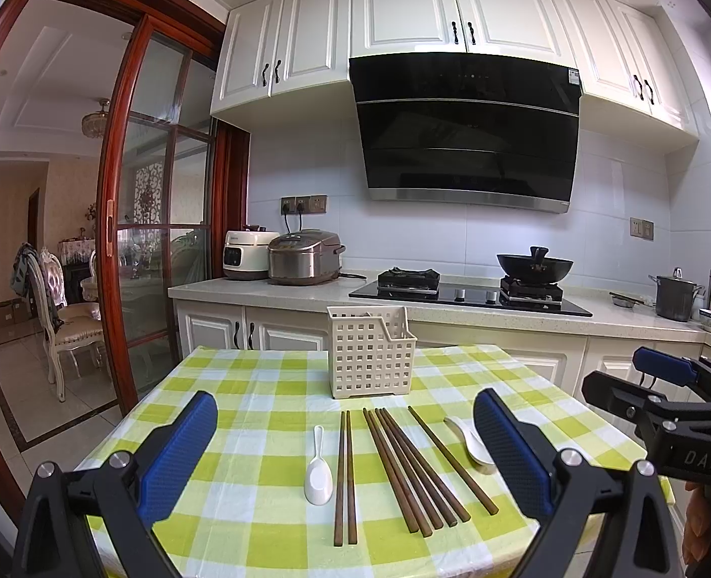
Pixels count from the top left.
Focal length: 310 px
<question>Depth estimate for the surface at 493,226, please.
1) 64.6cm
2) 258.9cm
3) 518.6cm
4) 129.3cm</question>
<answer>4) 129.3cm</answer>
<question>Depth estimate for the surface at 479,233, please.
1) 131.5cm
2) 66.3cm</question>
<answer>1) 131.5cm</answer>
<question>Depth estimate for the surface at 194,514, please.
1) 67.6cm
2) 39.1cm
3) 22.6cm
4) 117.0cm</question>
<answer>3) 22.6cm</answer>
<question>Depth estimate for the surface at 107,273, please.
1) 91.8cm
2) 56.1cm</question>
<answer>1) 91.8cm</answer>
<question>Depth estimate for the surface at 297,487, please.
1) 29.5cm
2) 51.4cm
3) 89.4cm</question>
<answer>1) 29.5cm</answer>
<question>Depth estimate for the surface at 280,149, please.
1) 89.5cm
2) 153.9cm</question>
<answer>2) 153.9cm</answer>
